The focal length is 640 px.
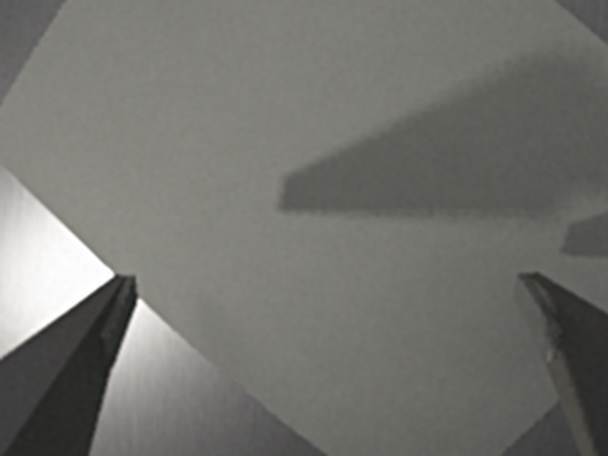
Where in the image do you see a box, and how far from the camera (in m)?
(351, 146), 0.168 m

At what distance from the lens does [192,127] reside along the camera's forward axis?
0.176 m

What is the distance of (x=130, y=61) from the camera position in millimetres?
176

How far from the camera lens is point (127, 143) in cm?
18.2

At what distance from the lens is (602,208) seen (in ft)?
0.521

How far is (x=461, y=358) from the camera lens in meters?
0.176

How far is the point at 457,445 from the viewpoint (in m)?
0.183

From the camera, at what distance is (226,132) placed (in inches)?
6.87
